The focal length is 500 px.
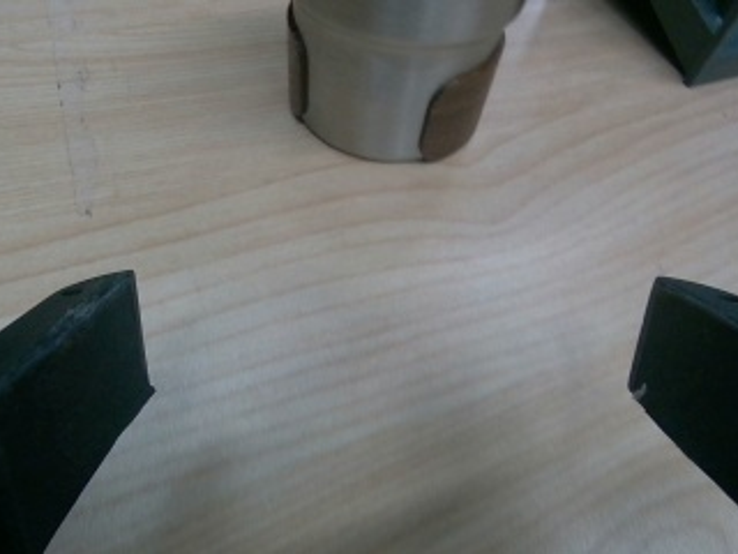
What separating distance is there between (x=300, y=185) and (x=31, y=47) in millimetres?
126

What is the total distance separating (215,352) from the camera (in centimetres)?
12.7

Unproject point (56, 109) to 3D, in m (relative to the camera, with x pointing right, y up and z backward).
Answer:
(-0.109, 0.058, -0.168)

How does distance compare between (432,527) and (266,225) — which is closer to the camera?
(432,527)

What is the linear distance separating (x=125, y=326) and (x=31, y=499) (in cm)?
2.7

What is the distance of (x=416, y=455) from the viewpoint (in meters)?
0.12

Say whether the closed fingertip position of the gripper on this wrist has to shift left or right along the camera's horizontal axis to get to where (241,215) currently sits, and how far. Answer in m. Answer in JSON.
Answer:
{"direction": "left", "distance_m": 0.043}

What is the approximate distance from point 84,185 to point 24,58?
75 millimetres

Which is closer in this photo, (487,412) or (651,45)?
(487,412)

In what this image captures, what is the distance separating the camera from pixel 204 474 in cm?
11.1

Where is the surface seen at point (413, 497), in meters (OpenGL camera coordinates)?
(0.010, -0.050, -0.115)

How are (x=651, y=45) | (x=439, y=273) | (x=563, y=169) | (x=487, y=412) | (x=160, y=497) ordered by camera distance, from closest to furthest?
(x=160, y=497) < (x=487, y=412) < (x=439, y=273) < (x=563, y=169) < (x=651, y=45)

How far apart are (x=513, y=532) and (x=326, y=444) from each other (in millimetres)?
46

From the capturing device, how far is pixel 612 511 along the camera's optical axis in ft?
0.39

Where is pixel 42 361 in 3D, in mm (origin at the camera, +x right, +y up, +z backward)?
(-40, -10, -59)

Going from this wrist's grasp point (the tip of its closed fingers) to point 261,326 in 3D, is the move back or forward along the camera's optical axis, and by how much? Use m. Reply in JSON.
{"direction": "forward", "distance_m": 0.019}

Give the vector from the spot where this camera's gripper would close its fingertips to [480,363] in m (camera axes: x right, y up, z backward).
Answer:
(0.026, -0.015, -0.022)

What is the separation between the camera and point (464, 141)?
0.576 feet

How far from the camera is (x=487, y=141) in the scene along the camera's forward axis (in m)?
0.18

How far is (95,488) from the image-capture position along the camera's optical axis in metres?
0.11

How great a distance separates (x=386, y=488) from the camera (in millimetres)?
115

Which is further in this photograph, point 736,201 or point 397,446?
point 736,201

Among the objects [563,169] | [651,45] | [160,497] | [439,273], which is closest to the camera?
[160,497]

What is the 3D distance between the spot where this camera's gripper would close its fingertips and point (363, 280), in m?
0.03

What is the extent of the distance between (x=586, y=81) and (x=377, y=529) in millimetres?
187

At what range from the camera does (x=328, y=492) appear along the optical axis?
0.11m

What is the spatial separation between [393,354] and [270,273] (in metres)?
0.04
